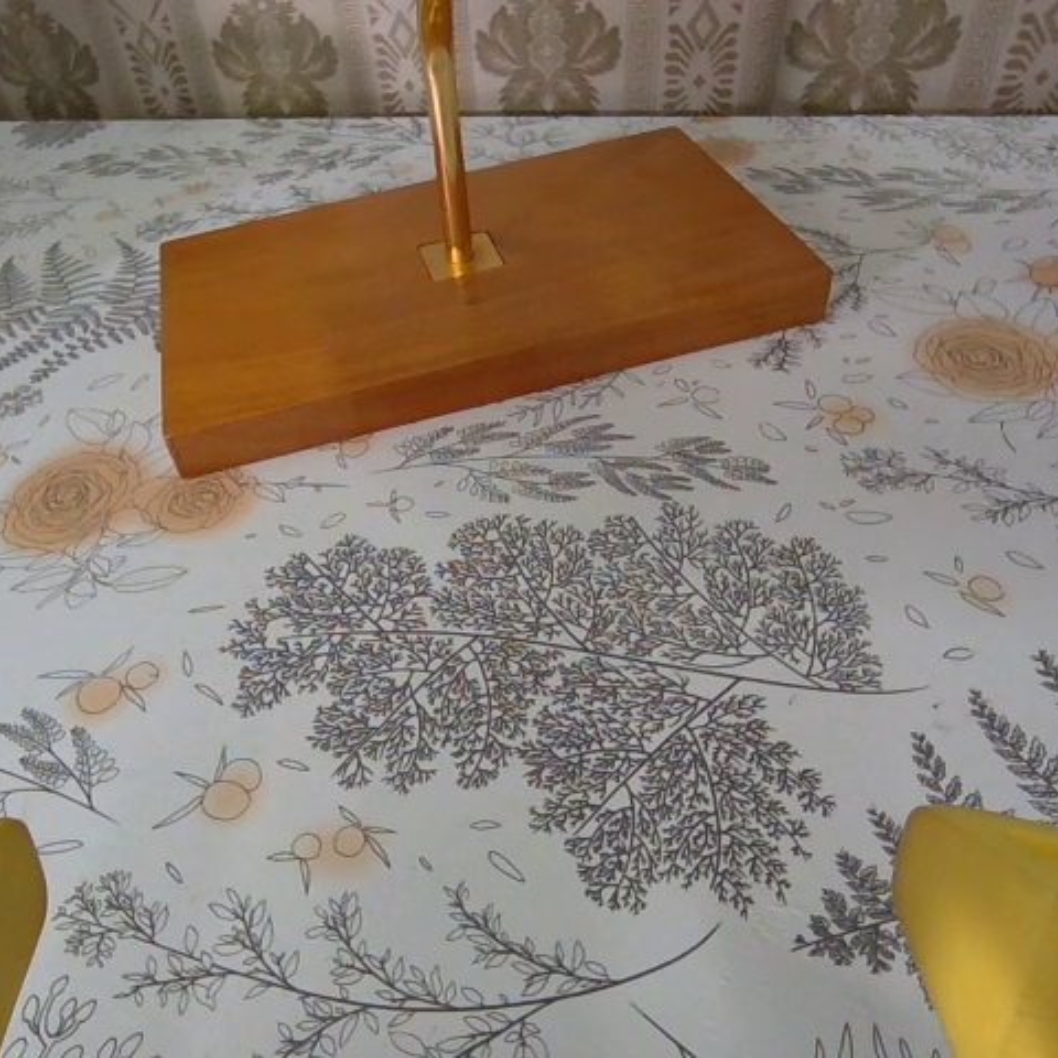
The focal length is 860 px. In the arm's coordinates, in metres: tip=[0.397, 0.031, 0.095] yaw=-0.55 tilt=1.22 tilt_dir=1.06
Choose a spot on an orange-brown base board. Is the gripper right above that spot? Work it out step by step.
Orange-brown base board: pixel (311, 331)
Where the gripper would land: (515, 1051)
Error right in the image: about -0.053 m
Error up in the image: about 0.200 m
Image right, in the arm's axes = (cos(yaw), sin(yaw)) = (cos(-0.55), sin(-0.55)) = (0.853, -0.523)
Image up, in the arm's axes = (-sin(yaw), cos(yaw)) = (0.523, 0.853)
Move = error right * image right + error up * image up = -0.053 * (0.853, -0.523) + 0.200 * (0.523, 0.853) = (0.059, 0.198) m
Target = tip + move = (0.397, 0.031) + (0.059, 0.198) = (0.456, 0.229) m
Distance to move = sqrt(0.059^2 + 0.198^2) = 0.207 m
Lined up (within 0.02 m)? 0.207 >= 0.02, so no
